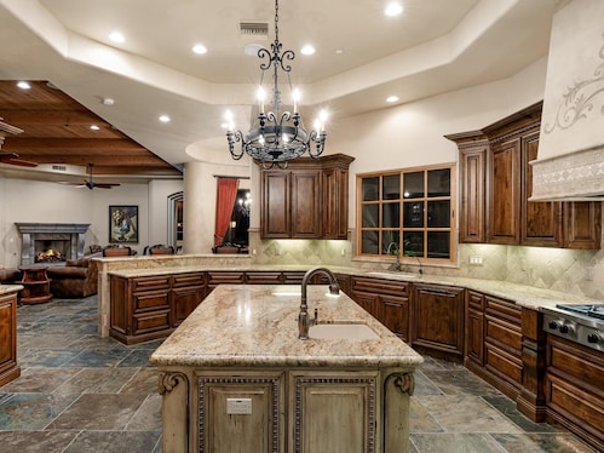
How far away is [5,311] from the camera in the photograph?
3002 millimetres

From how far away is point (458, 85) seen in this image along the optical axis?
13.8 ft

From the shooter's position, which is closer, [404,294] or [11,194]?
[404,294]

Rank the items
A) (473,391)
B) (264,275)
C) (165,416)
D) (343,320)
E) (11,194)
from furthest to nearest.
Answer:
1. (11,194)
2. (264,275)
3. (473,391)
4. (343,320)
5. (165,416)

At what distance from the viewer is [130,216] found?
36.3 ft

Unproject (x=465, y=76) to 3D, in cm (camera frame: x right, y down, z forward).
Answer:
(178, -165, 397)

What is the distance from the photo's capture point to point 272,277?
5076 mm

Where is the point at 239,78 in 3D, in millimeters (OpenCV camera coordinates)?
(-807, -1868, 4290)

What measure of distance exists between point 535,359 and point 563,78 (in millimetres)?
2082

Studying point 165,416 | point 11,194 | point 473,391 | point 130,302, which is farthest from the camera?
point 11,194

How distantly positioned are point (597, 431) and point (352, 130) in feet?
13.7

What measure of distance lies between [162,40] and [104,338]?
3.74 m

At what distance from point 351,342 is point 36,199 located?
11365 millimetres

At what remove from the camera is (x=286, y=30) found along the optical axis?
335 cm

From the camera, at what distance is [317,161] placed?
526 centimetres

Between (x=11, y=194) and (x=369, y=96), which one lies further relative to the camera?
(x=11, y=194)

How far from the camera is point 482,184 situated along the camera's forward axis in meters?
3.94

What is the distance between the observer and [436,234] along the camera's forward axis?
4671 mm

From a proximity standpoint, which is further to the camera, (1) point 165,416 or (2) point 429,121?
(2) point 429,121

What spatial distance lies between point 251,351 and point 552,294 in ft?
9.77

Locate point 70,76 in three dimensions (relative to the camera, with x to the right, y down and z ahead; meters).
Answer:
(-2.46, -1.59, 3.46)

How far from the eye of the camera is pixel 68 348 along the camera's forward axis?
399cm

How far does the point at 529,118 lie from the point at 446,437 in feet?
9.07
